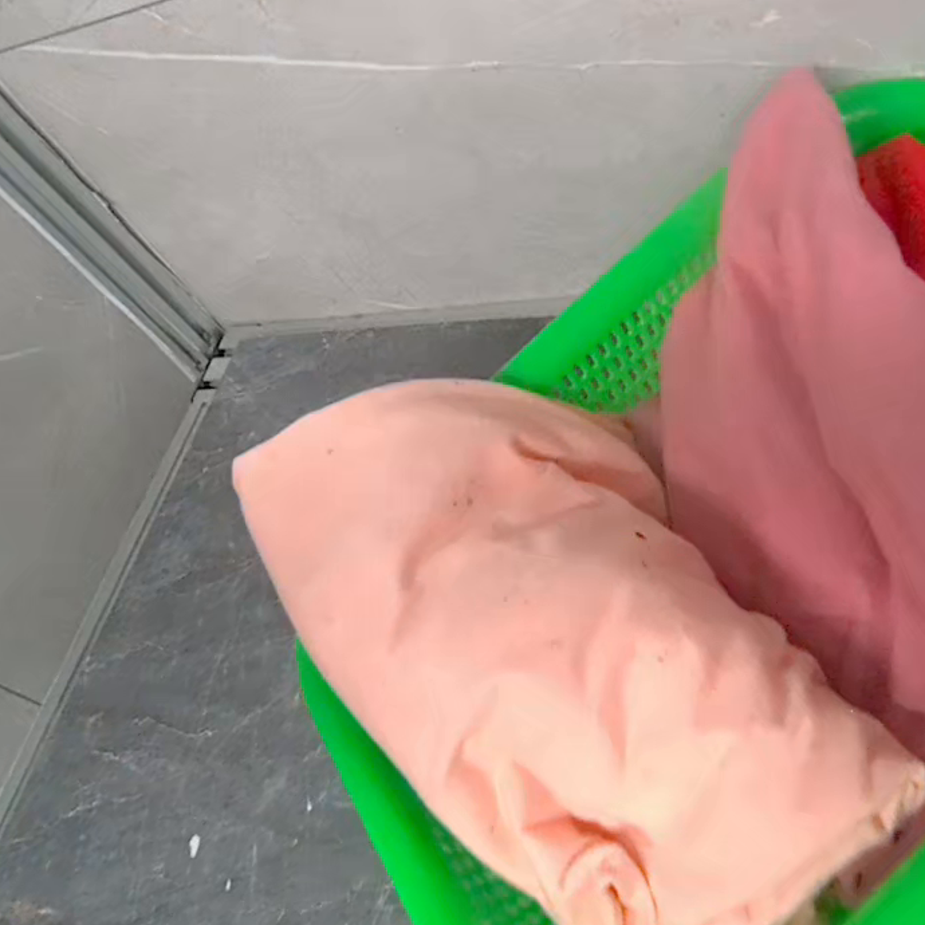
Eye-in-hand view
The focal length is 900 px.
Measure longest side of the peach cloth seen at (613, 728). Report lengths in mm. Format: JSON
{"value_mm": 236}
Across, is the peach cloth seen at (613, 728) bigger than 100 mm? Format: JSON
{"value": true}
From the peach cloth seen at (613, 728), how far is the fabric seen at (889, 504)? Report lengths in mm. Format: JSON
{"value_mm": 114}
